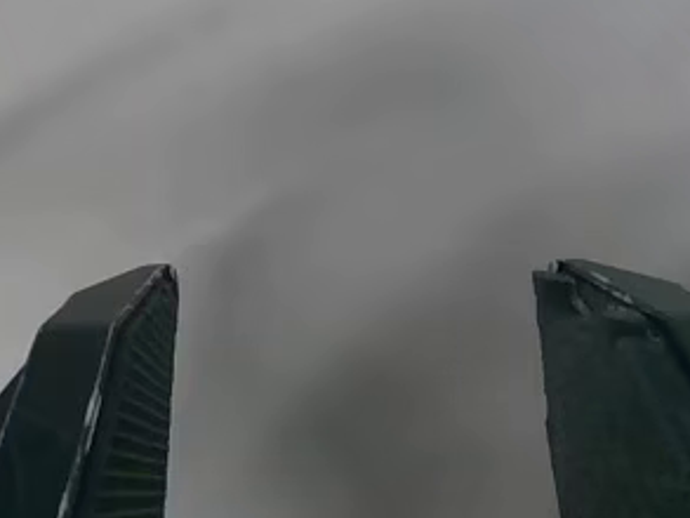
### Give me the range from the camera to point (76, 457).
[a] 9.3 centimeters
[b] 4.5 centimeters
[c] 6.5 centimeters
c

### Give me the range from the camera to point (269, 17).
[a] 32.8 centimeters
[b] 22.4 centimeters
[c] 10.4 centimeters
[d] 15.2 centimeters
d

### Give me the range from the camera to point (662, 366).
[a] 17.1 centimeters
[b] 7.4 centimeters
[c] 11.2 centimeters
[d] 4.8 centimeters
b

